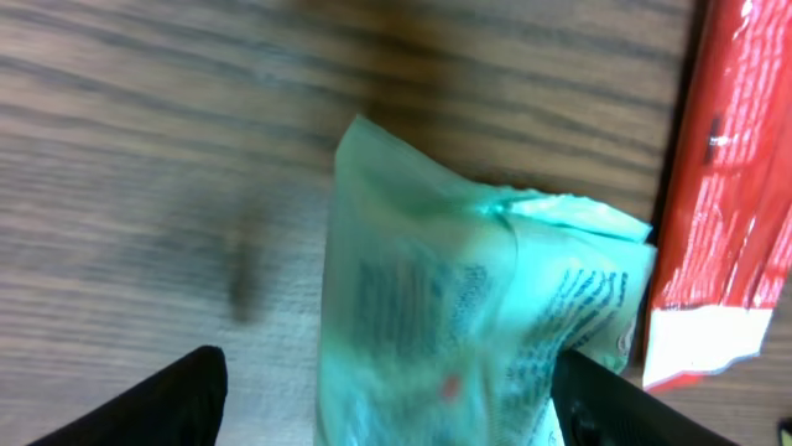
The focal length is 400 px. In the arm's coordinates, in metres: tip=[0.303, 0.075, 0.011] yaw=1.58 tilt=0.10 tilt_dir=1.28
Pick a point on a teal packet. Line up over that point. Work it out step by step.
Teal packet: pixel (488, 276)
Going straight down, the gripper lands at: (391, 368)
Offset right in the image ~ 0.021 m
Offset up in the image ~ 0.024 m
Image right, in the arm's axes = (cos(yaw), sin(yaw)) = (cos(1.58), sin(1.58)) = (-0.009, 1.000)
Image up, in the arm's axes = (-sin(yaw), cos(yaw)) = (-1.000, -0.009)
Move = offset right * image right + offset up * image up = 0.021 * (-0.009, 1.000) + 0.024 * (-1.000, -0.009) = (-0.024, 0.021) m
Goal = tip + move = (0.303, 0.075) + (-0.024, 0.021) = (0.279, 0.096) m
Distance to move = sqrt((-0.024)**2 + 0.021**2) = 0.032 m
Lined up before the move (within 0.02 m)? 0.032 >= 0.02, so no
